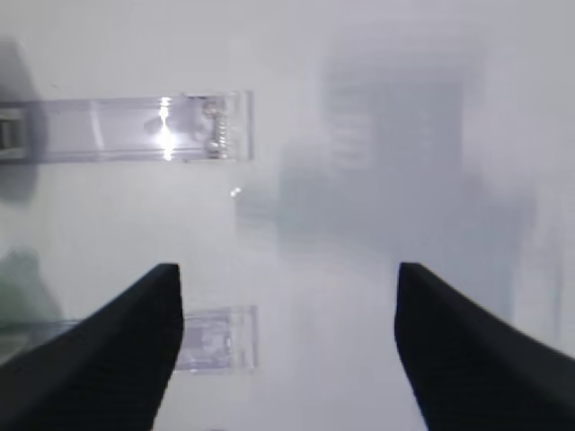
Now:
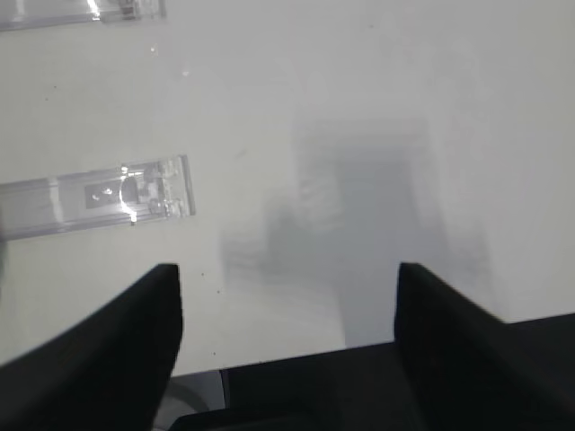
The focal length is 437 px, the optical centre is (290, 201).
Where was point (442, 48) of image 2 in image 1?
[560, 221]
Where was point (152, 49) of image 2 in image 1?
[233, 196]
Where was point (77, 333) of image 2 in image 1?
on the gripper
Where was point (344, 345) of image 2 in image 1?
out of view
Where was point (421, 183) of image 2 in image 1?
hidden
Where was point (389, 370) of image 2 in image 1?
out of view
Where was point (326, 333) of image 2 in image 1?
out of view
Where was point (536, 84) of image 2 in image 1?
out of view
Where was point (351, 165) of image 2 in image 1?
hidden
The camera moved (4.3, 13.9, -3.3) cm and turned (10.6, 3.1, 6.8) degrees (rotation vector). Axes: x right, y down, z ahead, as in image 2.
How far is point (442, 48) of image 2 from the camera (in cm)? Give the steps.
Same point in image 1: (560, 221)
Lens distortion: small
With the camera's turn undone = (560, 221) rotated by (-10.6, -3.1, -6.8) degrees = (538, 271)
Parallax in y = 271 - 48 = 223 px
Pixels from centre = 271 - 201 = 70 px
Depth = (focal length * move down - pixels from centre * move ahead) / parallax = (437 * 13.9 - 70 * (-3.3)) / 223 = (6074.3 - (-231)) / 223 = 6305.3 / 223 = 28.3 cm
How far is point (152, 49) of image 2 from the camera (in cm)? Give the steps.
Same point in image 1: (233, 196)
Lens distortion: small
With the camera's turn undone = (233, 196) rotated by (-10.6, -3.1, -6.8) degrees = (212, 286)
Parallax in y = 286 - 49 = 237 px
Pixels from centre = 286 - 201 = 85 px
Depth = (focal length * move down - pixels from centre * move ahead) / parallax = (437 * 13.9 - 85 * (-3.3)) / 237 = (6074.3 - (-280.5)) / 237 = 6354.8 / 237 = 26.8 cm
